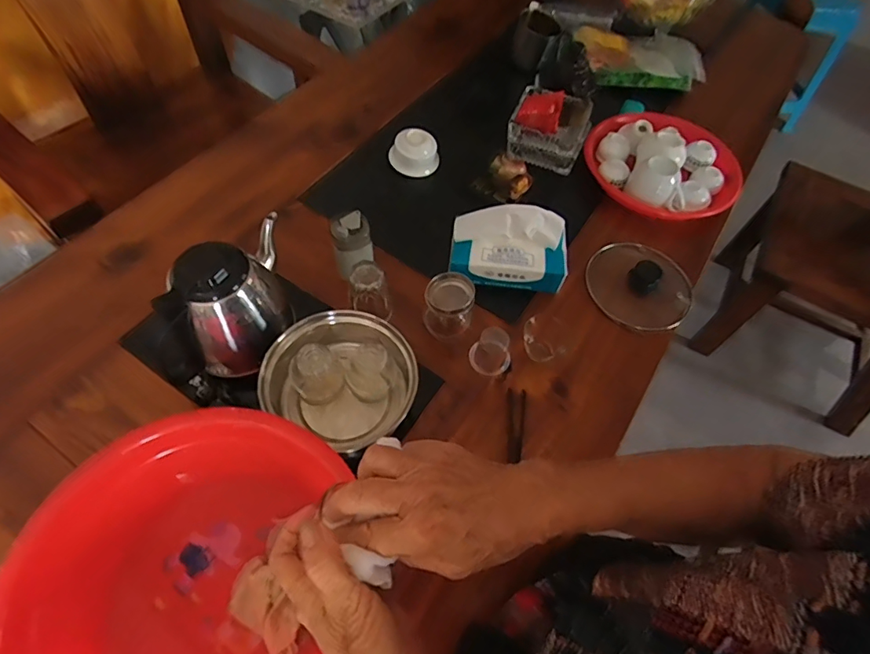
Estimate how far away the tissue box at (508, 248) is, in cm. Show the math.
Opposite edges: (449, 250), (566, 250)
True size ≈ 15.9 cm
Size in the image = 566 - 449 = 117 px
Focal length ≈ 490 px
Depth = focal length * true size / size in the image = 490 * 15.9 / 117 = 66.6 cm
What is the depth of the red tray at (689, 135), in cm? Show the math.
Opposite edges: (583, 151), (743, 183)
True size ≈ 27.0 cm
Size in the image = sqrt((743 - 583)^2 + (183 - 151)^2) = 163 px
Depth = focal length * true size / size in the image = 490 * 27.0 / 163 = 81.2 cm
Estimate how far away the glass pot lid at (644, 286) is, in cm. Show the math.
Opposite edges: (585, 285), (692, 286)
True size ≈ 15.0 cm
Size in the image = sqrt((692 - 585)^2 + (286 - 285)^2) = 107 px
Depth = focal length * true size / size in the image = 490 * 15.0 / 107 = 68.7 cm
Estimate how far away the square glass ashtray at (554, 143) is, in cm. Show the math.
Opposite edges: (561, 92), (535, 166)
True size ≈ 13.4 cm
Size in the image = sqrt((561 - 535)^2 + (166 - 92)^2) = 78 px
Depth = focal length * true size / size in the image = 490 * 13.4 / 78 = 84.2 cm
